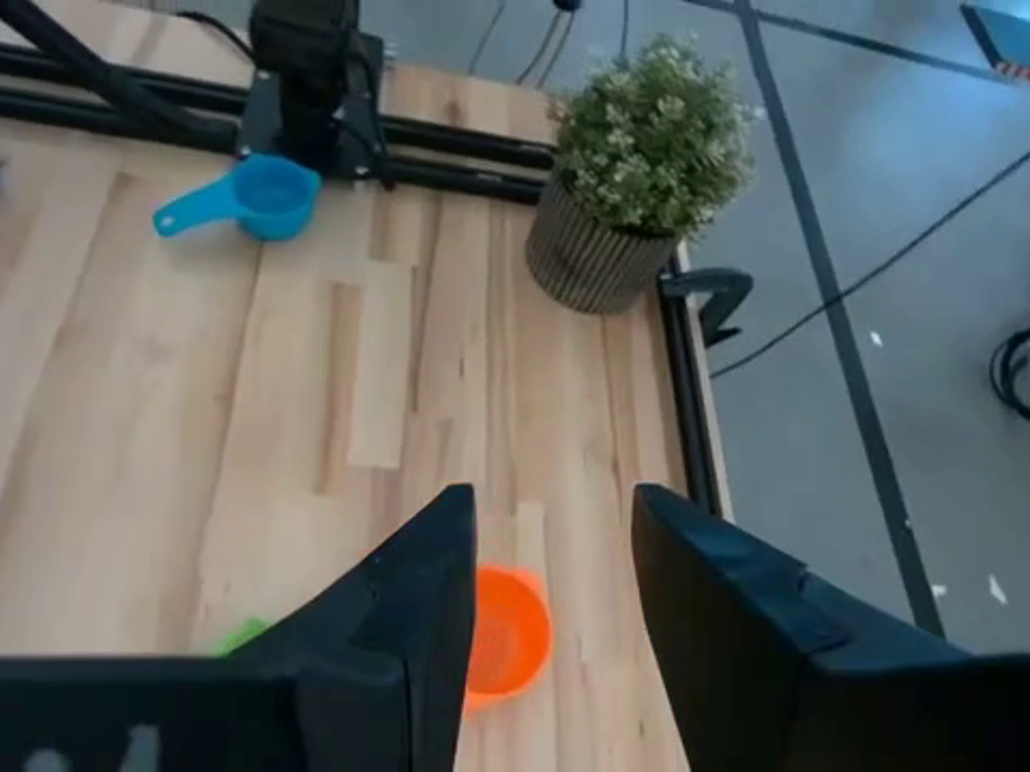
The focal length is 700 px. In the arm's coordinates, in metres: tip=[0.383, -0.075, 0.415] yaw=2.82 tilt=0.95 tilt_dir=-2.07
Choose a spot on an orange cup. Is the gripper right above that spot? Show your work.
Orange cup: pixel (503, 629)
Where the gripper would land: (359, 752)
Gap right in the picture ≈ 0.089 m
Gap up in the picture ≈ 0.077 m
Picture right, in the arm's axes = (cos(yaw), sin(yaw)) = (cos(2.82), sin(2.82)) = (-0.949, 0.316)
Picture up, in the arm's axes = (-sin(yaw), cos(yaw)) = (-0.316, -0.949)
Move = gap right · picture right + gap up · picture up = 0.089 · (-0.949, 0.316) + 0.077 · (-0.316, -0.949) = (-0.109, -0.045) m
Target = tip + move = (0.383, -0.075) + (-0.109, -0.045) = (0.274, -0.120) m
Distance to move = √((-0.109)² + (-0.045)²) = 0.118 m
Lined up (within 0.02 m)? 0.118 ≥ 0.02, so no
